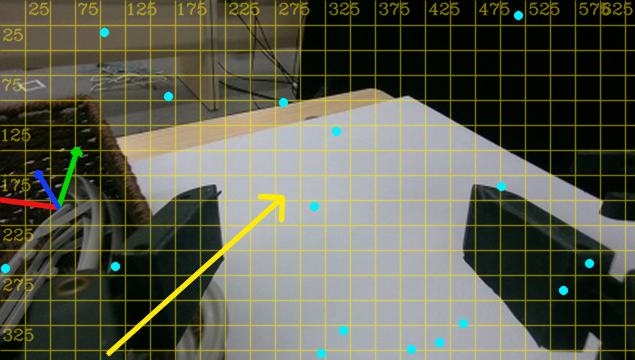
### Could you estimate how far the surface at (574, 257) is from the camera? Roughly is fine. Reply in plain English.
Around 64 mm.

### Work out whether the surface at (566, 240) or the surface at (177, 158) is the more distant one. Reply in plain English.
It would be the surface at (177, 158).

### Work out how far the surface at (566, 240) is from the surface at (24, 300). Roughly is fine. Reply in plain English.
That's roughly 345 mm.

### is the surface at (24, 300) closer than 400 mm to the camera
Yep

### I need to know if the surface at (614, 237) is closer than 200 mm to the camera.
Nope

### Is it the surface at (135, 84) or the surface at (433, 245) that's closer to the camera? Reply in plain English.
I'd say the surface at (433, 245).

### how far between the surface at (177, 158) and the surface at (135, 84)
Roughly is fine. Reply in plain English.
They're about 1880 mm apart.

